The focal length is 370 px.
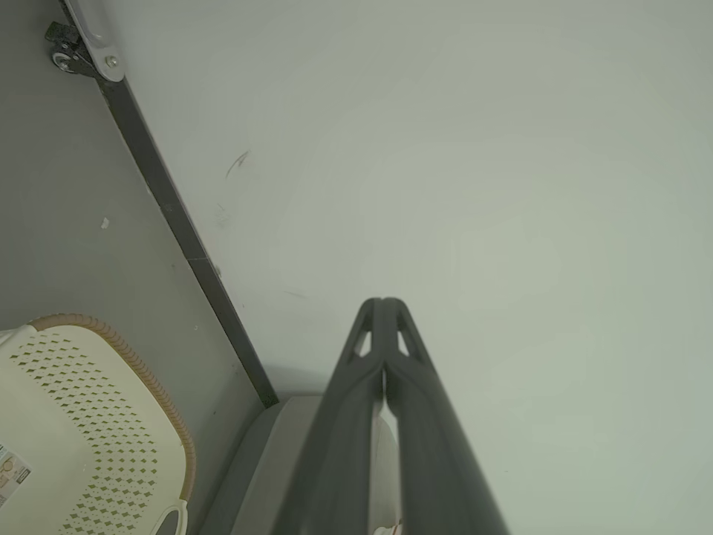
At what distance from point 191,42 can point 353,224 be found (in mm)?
342

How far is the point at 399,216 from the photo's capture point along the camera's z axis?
0.578m

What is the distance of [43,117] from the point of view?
18.68 inches

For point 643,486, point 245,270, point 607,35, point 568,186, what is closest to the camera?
point 607,35

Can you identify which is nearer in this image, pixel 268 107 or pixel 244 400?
pixel 268 107

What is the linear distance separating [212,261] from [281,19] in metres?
0.431

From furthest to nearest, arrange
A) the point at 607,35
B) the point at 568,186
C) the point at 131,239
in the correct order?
the point at 131,239, the point at 568,186, the point at 607,35

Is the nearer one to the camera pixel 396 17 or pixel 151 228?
pixel 396 17

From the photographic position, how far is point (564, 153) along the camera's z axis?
47.2cm

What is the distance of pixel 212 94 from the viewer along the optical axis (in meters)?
0.533

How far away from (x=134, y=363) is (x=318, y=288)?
333 millimetres

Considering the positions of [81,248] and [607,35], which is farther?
[81,248]

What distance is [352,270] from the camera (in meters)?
0.654

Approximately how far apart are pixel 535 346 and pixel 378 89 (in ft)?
1.722

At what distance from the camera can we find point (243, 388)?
2.748ft

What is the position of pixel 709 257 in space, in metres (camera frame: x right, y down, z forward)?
(0.544, -0.015, 0.498)

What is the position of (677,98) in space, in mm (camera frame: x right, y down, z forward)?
(403, -213, 403)

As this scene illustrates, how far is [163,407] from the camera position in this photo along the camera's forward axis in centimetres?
45.8

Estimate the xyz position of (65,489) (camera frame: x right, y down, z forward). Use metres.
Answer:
(-0.360, 0.275, 0.463)

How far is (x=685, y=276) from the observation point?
0.523 m

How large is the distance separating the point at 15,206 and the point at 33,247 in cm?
5.1

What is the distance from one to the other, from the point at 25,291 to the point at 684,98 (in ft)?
2.749

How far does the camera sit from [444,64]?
0.449m
